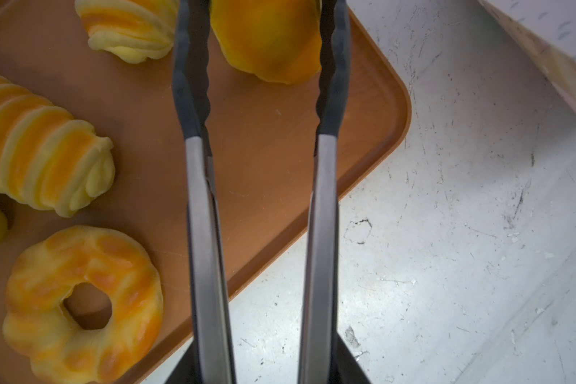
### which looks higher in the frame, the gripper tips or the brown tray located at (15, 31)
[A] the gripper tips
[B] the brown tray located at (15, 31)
[B] the brown tray located at (15, 31)

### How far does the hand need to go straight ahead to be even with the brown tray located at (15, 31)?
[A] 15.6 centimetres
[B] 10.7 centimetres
[A] 15.6 centimetres

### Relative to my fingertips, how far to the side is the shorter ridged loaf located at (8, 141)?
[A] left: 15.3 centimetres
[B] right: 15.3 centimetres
[A] left: 15.3 centimetres

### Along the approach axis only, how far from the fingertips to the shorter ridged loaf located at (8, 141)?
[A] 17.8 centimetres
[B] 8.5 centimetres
[B] 8.5 centimetres

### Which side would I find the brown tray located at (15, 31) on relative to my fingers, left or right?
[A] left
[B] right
[A] left

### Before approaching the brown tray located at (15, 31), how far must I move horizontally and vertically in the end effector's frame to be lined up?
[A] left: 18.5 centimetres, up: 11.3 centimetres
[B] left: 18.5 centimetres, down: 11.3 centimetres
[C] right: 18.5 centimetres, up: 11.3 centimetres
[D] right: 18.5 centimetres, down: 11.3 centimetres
[A] left: 18.5 centimetres, up: 11.3 centimetres

